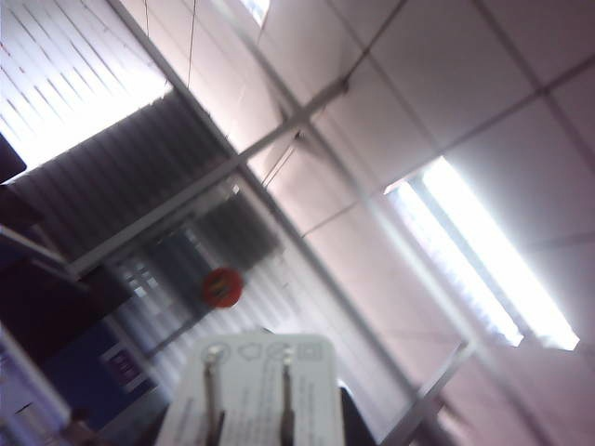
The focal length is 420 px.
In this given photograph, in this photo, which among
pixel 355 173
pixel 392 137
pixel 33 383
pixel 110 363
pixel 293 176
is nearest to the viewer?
pixel 33 383

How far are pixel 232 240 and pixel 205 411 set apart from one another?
6.385ft

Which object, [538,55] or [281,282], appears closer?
[538,55]

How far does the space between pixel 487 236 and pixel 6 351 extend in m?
2.090

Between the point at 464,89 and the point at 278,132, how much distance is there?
880mm

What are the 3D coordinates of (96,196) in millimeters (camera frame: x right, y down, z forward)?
(-902, -120, 1830)

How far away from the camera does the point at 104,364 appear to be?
1.623 metres

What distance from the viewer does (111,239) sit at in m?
1.776

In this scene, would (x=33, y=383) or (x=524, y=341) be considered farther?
(x=524, y=341)

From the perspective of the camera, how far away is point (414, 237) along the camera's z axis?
268.9 centimetres

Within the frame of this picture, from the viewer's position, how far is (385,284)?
126.17 inches

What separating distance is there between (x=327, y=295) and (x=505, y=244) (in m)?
0.910

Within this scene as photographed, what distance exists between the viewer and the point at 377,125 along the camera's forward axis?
7.507ft

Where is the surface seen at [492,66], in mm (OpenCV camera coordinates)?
(689, -582, 1564)

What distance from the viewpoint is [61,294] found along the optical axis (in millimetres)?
1259

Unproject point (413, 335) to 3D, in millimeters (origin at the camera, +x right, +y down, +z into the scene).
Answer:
(851, 881, 3336)

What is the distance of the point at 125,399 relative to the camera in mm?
1619

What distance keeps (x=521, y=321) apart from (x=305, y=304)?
4.062 ft

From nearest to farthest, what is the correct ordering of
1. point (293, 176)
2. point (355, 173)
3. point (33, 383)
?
1. point (33, 383)
2. point (355, 173)
3. point (293, 176)

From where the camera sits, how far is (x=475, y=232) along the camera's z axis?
7.245 ft

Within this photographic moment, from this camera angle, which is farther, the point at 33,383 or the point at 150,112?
the point at 150,112

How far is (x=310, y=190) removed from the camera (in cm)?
327.7

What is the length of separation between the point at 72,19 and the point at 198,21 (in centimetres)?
113.2
